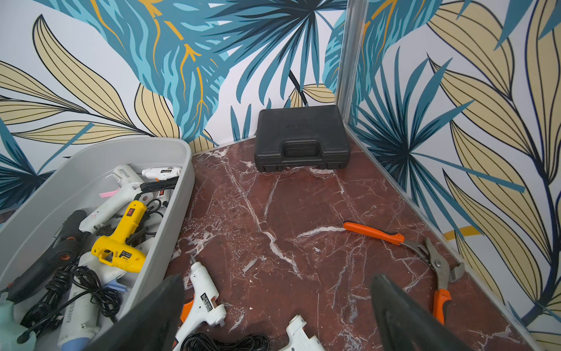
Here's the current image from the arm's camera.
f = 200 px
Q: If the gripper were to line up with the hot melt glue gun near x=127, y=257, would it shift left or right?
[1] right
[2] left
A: [2]
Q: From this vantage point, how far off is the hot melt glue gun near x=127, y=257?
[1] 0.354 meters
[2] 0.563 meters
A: [1]
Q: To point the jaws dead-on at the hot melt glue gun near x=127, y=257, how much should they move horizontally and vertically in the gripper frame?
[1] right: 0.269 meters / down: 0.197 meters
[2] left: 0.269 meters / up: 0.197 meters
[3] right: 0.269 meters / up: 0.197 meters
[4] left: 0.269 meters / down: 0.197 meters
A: [4]
